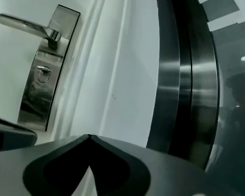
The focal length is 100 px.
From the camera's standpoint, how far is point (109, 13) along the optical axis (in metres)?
0.226

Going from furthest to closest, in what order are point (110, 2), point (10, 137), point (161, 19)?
point (161, 19)
point (110, 2)
point (10, 137)

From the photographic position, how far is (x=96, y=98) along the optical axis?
0.216 metres

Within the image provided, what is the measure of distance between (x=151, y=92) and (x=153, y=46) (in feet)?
0.501

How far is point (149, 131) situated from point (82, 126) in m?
0.215

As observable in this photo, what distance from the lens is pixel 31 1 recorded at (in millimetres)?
134

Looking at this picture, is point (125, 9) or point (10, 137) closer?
point (10, 137)

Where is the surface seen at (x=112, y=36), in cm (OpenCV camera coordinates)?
(-1.8, -15.0, 23.2)

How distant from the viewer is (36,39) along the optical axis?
165 millimetres

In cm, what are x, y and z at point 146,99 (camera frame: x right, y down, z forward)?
(6.8, 0.5, 31.1)

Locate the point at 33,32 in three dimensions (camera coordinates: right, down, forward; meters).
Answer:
(-0.156, -0.117, 0.123)

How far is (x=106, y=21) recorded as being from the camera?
0.735 feet

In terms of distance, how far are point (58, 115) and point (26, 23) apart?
0.633 feet

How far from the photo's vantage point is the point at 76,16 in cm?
21.1

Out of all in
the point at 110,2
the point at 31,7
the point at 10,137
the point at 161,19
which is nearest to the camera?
the point at 10,137

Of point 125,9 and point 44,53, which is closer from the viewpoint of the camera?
point 44,53

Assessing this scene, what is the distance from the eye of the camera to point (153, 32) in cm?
34.4

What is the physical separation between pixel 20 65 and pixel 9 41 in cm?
6.7

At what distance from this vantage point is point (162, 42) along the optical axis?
14.53 inches

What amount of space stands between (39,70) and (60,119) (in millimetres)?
117

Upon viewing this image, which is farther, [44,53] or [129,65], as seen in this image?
[129,65]

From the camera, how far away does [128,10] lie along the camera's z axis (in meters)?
0.261

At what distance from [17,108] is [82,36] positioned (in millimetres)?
229
